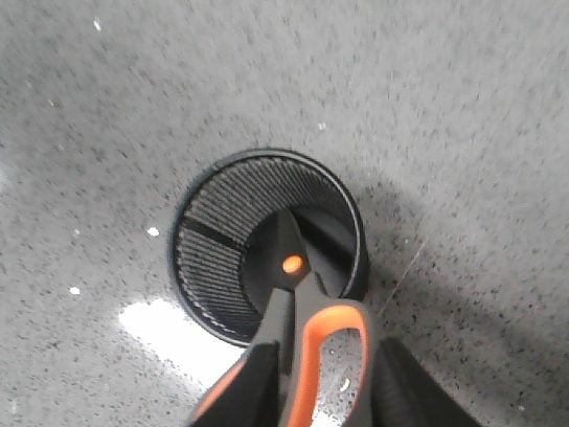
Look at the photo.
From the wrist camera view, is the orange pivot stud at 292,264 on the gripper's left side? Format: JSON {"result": true}
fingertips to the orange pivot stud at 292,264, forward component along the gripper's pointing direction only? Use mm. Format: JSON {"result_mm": 103}
